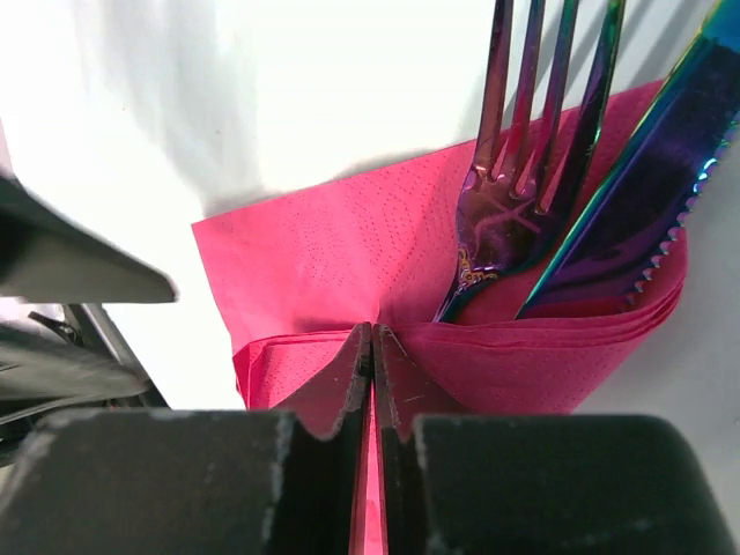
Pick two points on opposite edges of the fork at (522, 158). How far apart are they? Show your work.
Physical span ≈ 2.6 cm
Endpoints: (475, 150), (587, 171)
Span in pixels = sqrt((587 - 475)^2 + (171 - 150)^2) = 114 px
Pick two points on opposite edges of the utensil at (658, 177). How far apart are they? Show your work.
Physical span ≈ 1.5 cm
Endpoints: (622, 154), (694, 200)
Span in pixels = sqrt((694 - 622)^2 + (200 - 154)^2) = 85 px
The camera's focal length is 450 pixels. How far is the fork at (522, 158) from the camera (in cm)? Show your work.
Distance from the camera = focal length * physical span / span in pixels = 450 * 2.6 / 114 = 10.3 cm
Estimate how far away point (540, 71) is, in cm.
9.4
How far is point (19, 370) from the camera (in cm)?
14.4
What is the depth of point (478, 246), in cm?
11.4
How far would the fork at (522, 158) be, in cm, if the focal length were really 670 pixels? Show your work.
Distance from the camera = focal length * physical span / span in pixels = 670 * 2.6 / 114 = 15.3 cm
